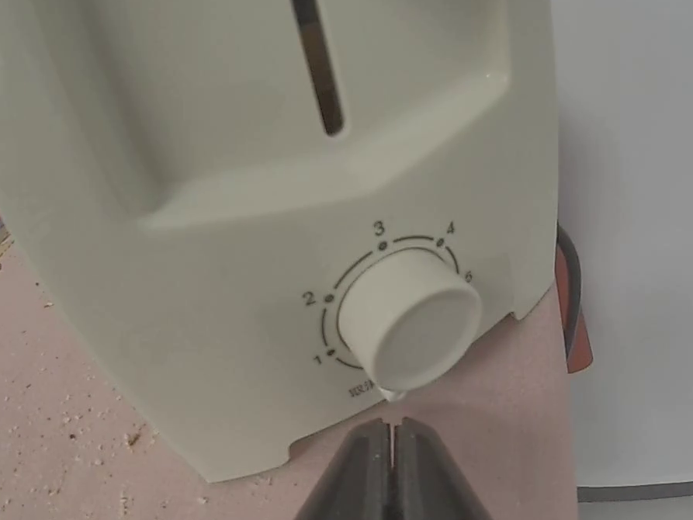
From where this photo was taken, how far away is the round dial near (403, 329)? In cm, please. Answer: ~7.9 centimetres.
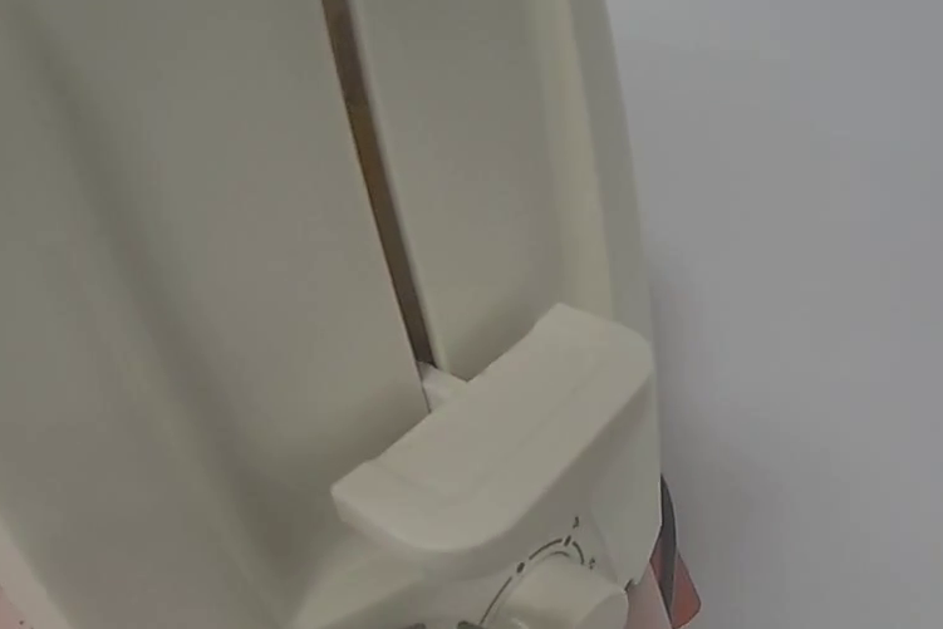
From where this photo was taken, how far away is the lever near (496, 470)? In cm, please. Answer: ~8.2 centimetres.
